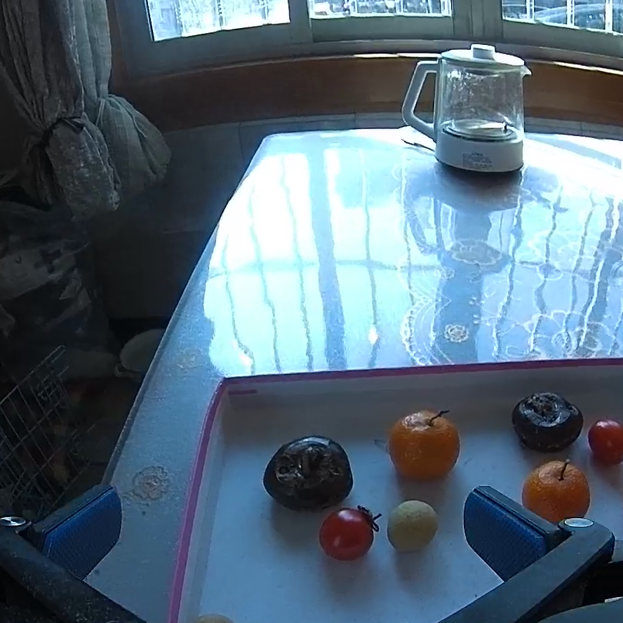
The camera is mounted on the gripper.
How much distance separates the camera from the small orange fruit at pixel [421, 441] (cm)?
28.6 cm
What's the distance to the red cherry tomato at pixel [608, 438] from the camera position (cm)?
28.1 cm
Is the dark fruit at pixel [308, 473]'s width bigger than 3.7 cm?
yes
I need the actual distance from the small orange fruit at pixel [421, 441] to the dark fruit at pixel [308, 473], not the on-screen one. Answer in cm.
6.5 cm
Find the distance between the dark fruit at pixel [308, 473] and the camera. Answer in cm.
28.4 cm
